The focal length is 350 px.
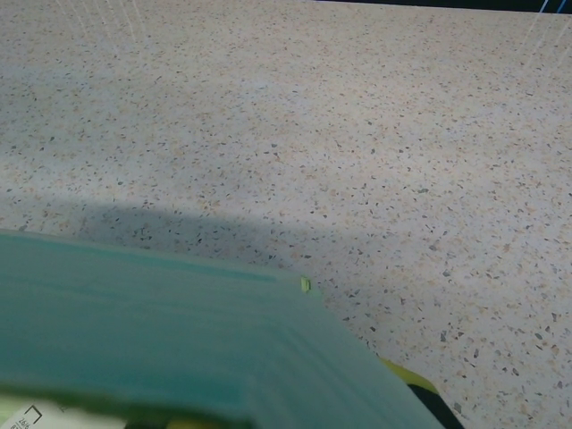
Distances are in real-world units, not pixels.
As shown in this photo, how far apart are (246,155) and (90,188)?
108 millimetres

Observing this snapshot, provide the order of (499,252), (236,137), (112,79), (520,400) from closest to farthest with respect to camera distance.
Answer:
(520,400) → (499,252) → (236,137) → (112,79)

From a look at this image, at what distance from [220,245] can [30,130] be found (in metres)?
0.19

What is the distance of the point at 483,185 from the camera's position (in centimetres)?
23.4

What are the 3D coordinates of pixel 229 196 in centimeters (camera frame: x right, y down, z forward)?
(-3.8, -1.4, 23.0)

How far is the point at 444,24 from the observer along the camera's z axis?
0.37 metres

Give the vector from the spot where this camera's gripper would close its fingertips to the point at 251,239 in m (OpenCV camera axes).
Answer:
(-0.023, -0.022, 0.116)

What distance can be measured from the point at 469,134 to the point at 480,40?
0.505 ft

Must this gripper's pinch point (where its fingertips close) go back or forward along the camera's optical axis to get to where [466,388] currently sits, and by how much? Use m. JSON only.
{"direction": "forward", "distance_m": 0.067}

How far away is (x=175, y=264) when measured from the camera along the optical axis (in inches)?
7.92

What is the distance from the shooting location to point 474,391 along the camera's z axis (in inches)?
6.27

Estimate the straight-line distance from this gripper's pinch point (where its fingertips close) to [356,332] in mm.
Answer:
92

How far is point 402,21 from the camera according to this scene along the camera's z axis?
374mm

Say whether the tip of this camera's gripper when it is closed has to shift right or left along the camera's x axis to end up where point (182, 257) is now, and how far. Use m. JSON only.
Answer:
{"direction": "left", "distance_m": 0.062}

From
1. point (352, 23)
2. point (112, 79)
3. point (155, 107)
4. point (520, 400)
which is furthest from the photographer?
point (352, 23)

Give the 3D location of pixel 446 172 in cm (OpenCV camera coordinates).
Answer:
(11.0, -3.2, 24.1)

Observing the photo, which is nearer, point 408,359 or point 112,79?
point 408,359

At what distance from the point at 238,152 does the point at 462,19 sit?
0.31 metres

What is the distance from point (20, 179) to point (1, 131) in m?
0.06

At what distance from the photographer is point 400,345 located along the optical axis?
172 mm

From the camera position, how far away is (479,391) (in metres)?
0.16

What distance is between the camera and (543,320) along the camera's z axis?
0.18 m

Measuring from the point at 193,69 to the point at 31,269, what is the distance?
214 mm

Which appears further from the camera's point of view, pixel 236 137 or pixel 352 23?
pixel 352 23

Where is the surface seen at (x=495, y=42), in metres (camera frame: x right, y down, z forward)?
(0.209, -0.176, 0.347)

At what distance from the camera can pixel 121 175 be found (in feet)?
0.79

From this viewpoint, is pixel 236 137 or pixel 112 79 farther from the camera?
pixel 112 79
